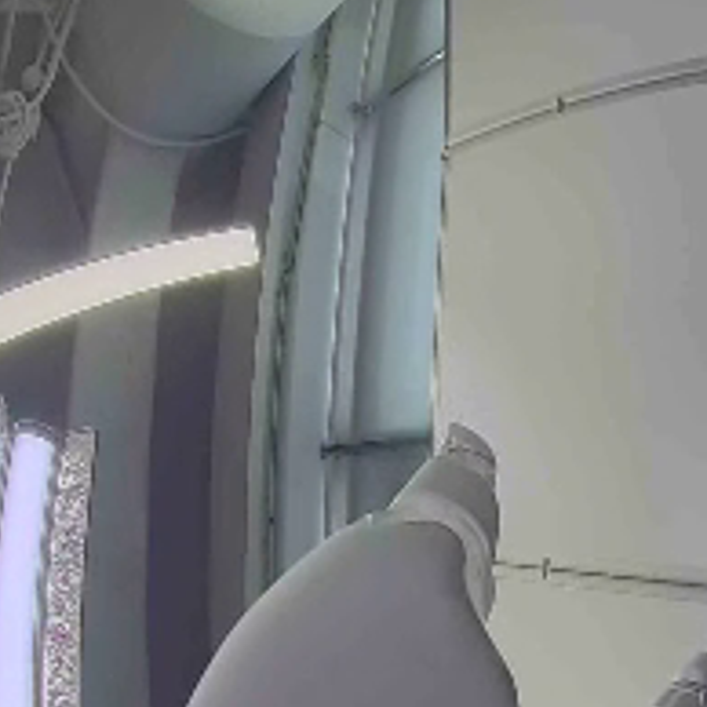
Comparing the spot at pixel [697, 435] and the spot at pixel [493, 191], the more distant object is the spot at pixel [493, 191].
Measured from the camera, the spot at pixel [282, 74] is 2.4 m away.
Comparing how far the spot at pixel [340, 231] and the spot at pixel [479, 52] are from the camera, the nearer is the spot at pixel [479, 52].
